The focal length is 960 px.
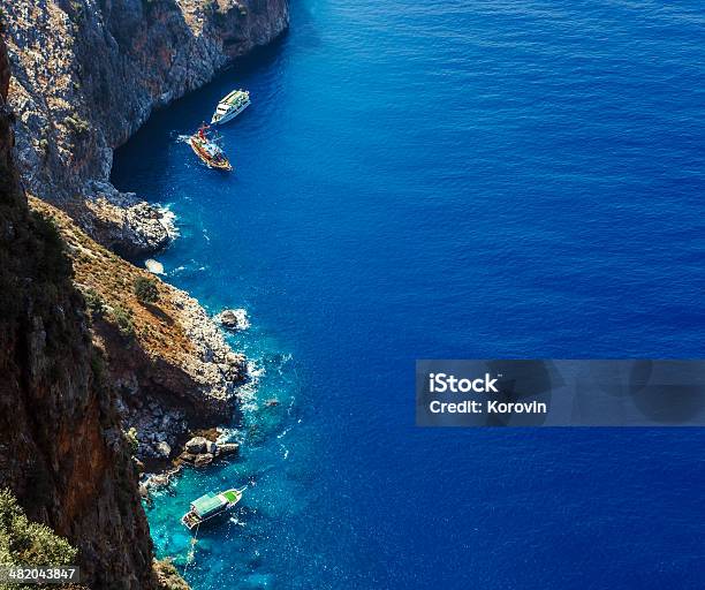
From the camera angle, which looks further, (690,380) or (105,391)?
(690,380)

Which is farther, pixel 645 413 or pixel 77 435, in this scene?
pixel 645 413

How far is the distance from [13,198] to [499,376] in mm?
34365

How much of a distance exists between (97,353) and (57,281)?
9738mm

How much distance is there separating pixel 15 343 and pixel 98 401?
9.45 metres

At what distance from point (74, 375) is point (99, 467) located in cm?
686

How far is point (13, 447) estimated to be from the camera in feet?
166

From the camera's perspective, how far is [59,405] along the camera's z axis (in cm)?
5503

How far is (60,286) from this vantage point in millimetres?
58312

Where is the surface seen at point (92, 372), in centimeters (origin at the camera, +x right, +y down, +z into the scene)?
(-1633, 489, 6006)

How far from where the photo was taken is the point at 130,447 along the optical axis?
238 feet

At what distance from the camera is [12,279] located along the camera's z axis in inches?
2110

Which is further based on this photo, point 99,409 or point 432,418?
point 432,418

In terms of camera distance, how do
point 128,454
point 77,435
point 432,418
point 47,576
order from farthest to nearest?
point 432,418 → point 128,454 → point 77,435 → point 47,576

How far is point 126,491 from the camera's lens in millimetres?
64812

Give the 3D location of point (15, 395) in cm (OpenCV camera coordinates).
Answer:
(-1823, 545, 5169)

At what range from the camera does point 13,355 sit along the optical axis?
52281 millimetres

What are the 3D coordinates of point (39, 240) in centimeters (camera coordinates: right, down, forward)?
(-1890, -331, 5775)

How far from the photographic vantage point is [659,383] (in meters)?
74.9

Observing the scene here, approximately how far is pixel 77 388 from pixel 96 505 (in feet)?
25.5

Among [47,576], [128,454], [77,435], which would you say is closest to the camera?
[47,576]

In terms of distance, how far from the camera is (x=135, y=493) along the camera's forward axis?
2633 inches

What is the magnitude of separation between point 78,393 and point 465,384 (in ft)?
83.5
